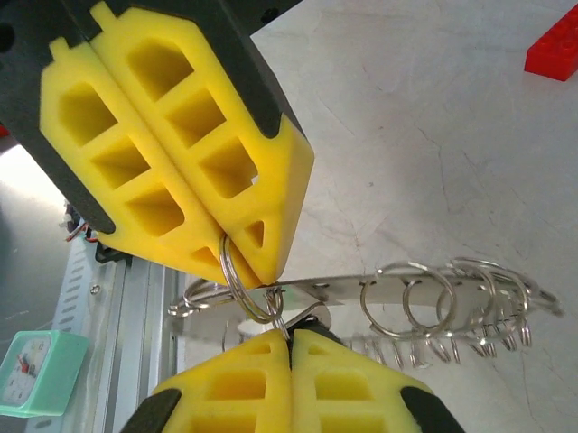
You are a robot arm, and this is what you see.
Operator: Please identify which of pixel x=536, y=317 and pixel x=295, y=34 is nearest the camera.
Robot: pixel x=536, y=317
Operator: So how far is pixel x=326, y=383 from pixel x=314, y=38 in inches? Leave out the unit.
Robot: 17
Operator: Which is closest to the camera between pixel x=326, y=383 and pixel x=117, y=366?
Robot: pixel x=326, y=383
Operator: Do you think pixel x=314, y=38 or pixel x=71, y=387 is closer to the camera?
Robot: pixel x=71, y=387
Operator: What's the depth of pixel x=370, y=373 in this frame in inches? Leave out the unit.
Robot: 3
